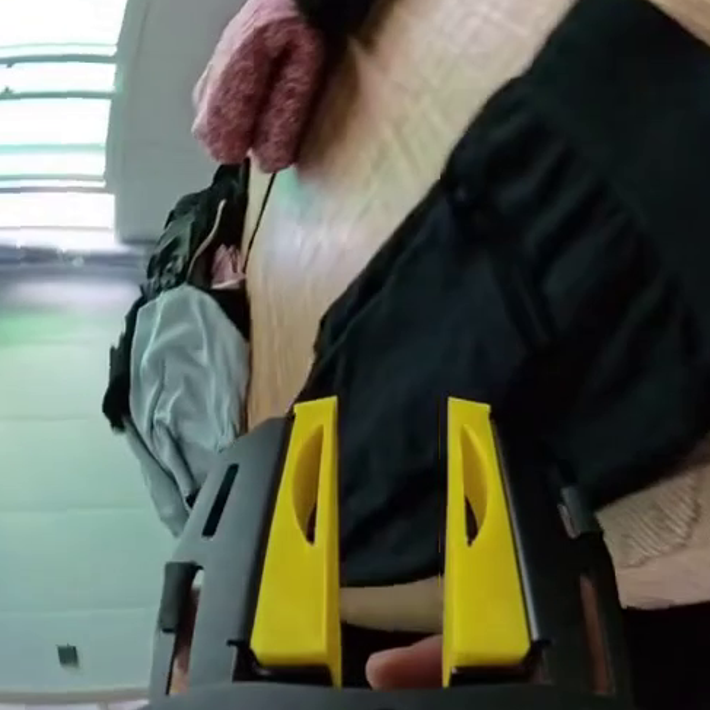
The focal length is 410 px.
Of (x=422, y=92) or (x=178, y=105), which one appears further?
(x=178, y=105)

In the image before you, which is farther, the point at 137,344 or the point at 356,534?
the point at 137,344

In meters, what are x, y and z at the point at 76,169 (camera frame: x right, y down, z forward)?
(-1.799, -1.247, 2.199)

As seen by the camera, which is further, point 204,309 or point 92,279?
point 92,279

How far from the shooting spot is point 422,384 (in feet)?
0.768

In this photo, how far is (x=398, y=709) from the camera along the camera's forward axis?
4.0 cm

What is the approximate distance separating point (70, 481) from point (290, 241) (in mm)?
2207

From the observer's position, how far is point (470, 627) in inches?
2.17

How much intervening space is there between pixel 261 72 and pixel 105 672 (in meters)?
2.536

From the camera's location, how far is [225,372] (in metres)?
0.869

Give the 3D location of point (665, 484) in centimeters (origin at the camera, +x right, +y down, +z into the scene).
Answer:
(11.1, 4.3, 11.3)

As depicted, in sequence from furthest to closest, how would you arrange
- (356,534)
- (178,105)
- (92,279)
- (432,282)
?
(92,279) → (178,105) → (356,534) → (432,282)

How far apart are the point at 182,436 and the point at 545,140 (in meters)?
0.988

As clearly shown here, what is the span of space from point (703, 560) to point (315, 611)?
14.1 centimetres

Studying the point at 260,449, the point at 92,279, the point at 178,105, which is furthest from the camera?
the point at 92,279

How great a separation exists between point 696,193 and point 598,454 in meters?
0.098

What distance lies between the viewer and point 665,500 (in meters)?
0.112

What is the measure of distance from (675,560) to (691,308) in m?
0.093

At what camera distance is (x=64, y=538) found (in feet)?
5.831

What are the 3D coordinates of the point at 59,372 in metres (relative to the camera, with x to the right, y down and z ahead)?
(-1.904, 0.040, 2.255)

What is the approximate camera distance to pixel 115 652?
5.152 ft

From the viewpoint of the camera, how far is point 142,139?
6.511ft

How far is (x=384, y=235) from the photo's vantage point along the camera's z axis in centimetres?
34.7
